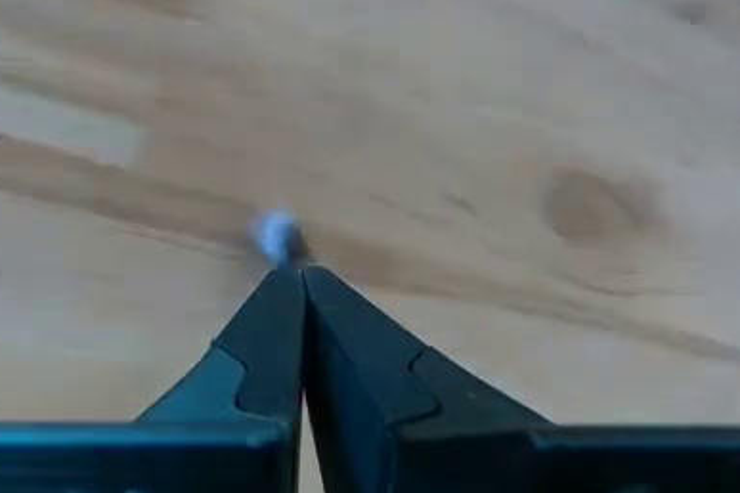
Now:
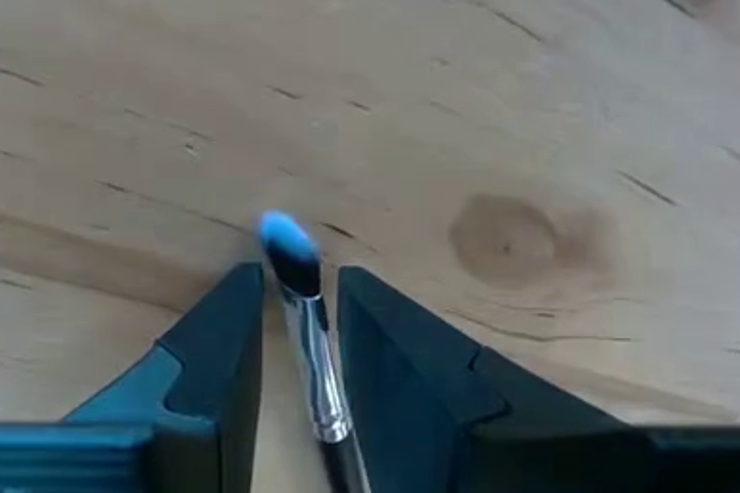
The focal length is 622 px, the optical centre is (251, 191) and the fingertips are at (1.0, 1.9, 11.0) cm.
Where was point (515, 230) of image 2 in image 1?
[590, 199]
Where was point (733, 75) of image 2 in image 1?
[730, 62]
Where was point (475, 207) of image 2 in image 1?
[558, 179]
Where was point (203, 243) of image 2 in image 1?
[364, 216]
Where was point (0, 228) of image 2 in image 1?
[226, 210]
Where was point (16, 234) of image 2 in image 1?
[237, 214]
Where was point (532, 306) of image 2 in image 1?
[611, 266]
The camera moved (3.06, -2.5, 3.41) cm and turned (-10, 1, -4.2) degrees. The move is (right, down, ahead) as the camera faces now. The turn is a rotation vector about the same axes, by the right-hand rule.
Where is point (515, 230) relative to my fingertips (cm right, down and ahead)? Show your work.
In image 1: (590, 199)
Lens distortion: small
With the camera's turn undone = (590, 199) rotated by (10, -1, 4.2) degrees = (582, 115)
Shift in y = 115 - 230 = -115 px
Pixels from centre = 115 - 191 = -76 px
Depth = (focal length × move down - pixels from centre × move ahead) / shift = (622 × (-2.5) - (-76) × 3.41) / (-115) = (-1555 - (-259.16)) / (-115) = -1295.84 / (-115) = 11.3 cm
Right of the camera = (x - centre x) × depth / focal length = (515 - 251) × 11.3 / 622 = 4.8 cm
Down from the camera = (y - centre y) × depth / focal length = (230 - 191) × 11.3 / 622 = 0.7 cm
Offset = (right, down, depth) - fingertips = (4.8, 0.7, 11.3) - (1.0, 1.9, 11.0) = (3.8, -1.2, 0.3) cm
Between the fingers? maybe
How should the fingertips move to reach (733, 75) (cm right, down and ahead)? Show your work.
In image 1: (730, 62)
Lens distortion: small
With the camera's turn undone = (730, 62) rotated by (10, -1, 4.2) degrees = (748, -17)
Shift in y = -17 - 75 = -92 px
Pixels from centre = -17 - 191 = -208 px
Depth = (focal length × move down - pixels from centre × move ahead) / shift = (622 × (-2.5) - (-208) × 3.41) / (-92) = (-1555 - (-709.28)) / (-92) = -845.72 / (-92) = 9.2 cm
Right of the camera ≈ 7.3 cm
Down from the camera ≈ -1.8 cm
Offset = (right, down, depth) - fingertips = (7.3, -1.8, 9.2) - (1.0, 1.9, 11.0) = (6.3, -3.7, -1.8) cm
Between the fingers? no
